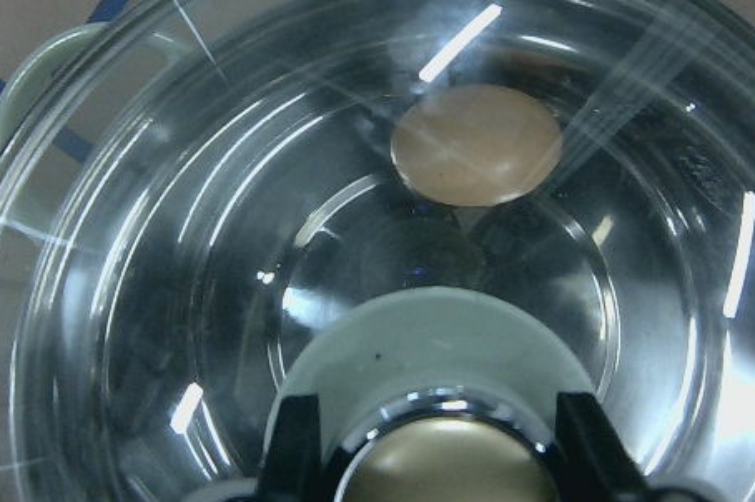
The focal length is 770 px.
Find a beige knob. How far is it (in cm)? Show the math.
Pixel: (448, 487)
Opposite edges: (346, 487), (554, 487)
Size in pixels = 554 − 346 = 208 px
Physical size ≈ 3.6 cm
Distance from the camera = focal length × physical size / size in pixels = 770 × 3.6 / 208 = 13.3 cm
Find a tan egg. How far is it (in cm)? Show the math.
Pixel: (473, 143)
Opposite edges: (391, 145), (559, 145)
Size in pixels = 559 − 391 = 168 px
Physical size ≈ 5.9 cm
Distance from the camera = focal length × physical size / size in pixels = 770 × 5.9 / 168 = 27.0 cm
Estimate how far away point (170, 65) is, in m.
0.207
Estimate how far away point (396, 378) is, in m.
0.153
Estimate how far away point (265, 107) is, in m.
0.241
